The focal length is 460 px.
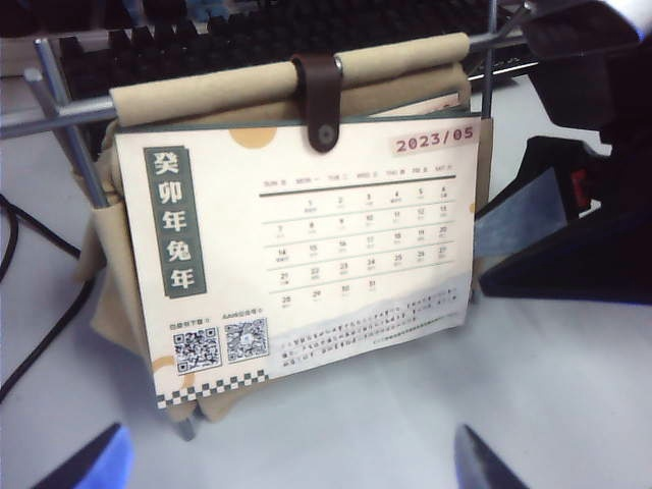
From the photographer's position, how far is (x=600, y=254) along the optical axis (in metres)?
0.18

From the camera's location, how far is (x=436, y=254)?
0.772 feet

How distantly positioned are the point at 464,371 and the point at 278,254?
0.14 meters

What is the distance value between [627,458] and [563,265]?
140 millimetres

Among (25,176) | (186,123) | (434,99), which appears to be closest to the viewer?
(186,123)

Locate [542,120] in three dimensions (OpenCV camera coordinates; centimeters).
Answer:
(20.4, -12.3, 45.7)

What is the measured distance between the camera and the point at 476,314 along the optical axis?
299mm

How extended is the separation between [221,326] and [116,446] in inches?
4.27

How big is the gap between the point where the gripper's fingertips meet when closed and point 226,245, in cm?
10.5

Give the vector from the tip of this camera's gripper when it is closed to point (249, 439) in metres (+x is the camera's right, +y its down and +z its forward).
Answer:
(-0.034, 0.060, 0.140)

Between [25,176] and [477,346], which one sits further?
[25,176]

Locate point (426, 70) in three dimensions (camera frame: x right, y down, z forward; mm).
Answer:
(42, -80, 212)

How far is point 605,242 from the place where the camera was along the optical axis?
0.593 ft

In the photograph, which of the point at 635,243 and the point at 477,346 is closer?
the point at 635,243

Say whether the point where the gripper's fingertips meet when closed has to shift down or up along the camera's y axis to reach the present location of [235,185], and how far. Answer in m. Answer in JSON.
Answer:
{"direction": "up", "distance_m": 0.061}

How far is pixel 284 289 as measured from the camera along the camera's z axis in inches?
8.05

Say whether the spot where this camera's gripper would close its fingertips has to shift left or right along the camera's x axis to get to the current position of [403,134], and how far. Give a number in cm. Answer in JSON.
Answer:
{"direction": "right", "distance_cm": 4.0}

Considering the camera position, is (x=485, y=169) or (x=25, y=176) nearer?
(x=485, y=169)

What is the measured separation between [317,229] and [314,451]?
0.379 ft

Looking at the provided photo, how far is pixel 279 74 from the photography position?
0.559 feet

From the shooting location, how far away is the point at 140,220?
0.17m

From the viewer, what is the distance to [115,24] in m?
0.41

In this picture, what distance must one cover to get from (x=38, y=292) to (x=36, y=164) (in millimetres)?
121

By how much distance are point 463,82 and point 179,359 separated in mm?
182

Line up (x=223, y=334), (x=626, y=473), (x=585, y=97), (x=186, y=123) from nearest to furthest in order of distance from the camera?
1. (x=186, y=123)
2. (x=223, y=334)
3. (x=626, y=473)
4. (x=585, y=97)

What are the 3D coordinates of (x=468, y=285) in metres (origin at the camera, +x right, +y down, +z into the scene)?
(0.072, 0.022, 0.251)

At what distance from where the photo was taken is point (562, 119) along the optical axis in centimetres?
45.8
